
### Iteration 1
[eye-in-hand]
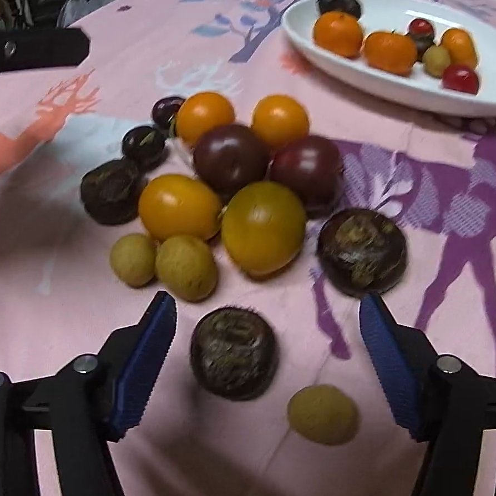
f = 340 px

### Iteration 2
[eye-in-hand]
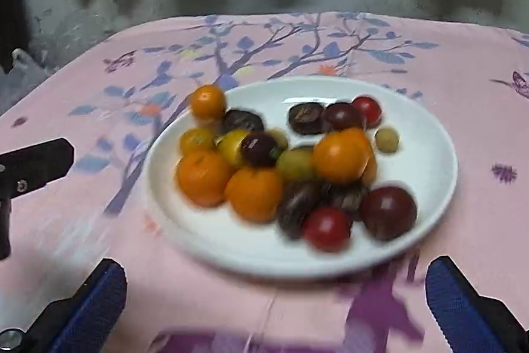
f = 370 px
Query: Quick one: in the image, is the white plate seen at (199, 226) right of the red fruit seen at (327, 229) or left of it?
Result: left
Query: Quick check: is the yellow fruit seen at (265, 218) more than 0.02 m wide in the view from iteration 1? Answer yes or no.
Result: Yes
